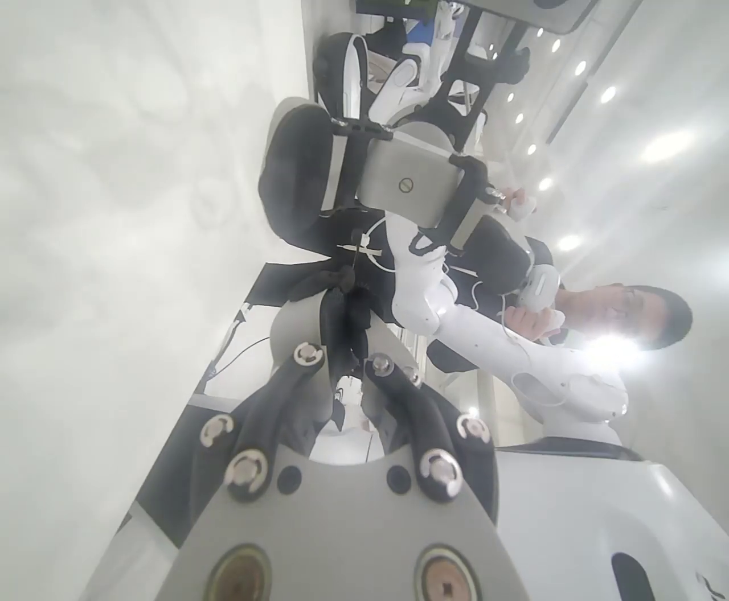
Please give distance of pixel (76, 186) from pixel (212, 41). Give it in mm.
180
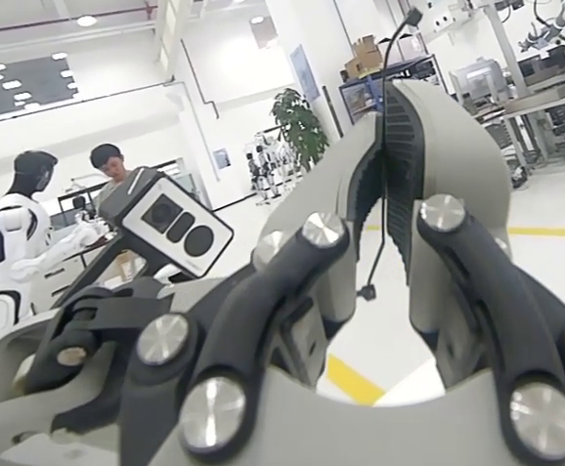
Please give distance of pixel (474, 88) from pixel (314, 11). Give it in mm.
2646
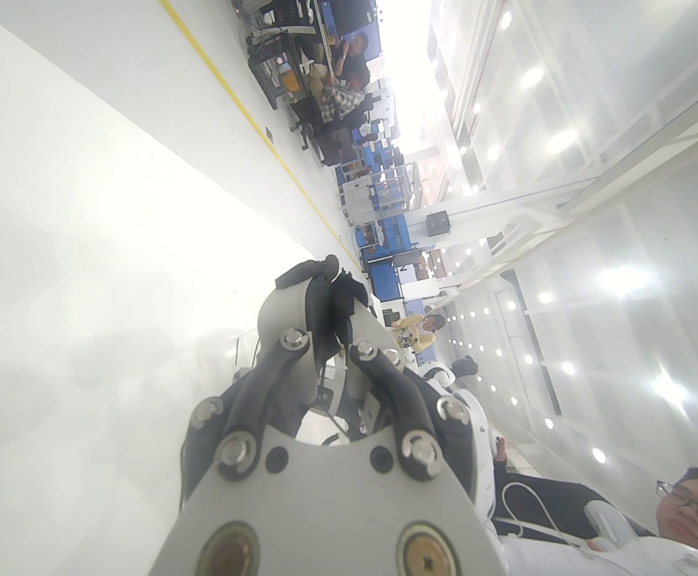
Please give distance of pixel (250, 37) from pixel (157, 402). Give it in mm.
3234
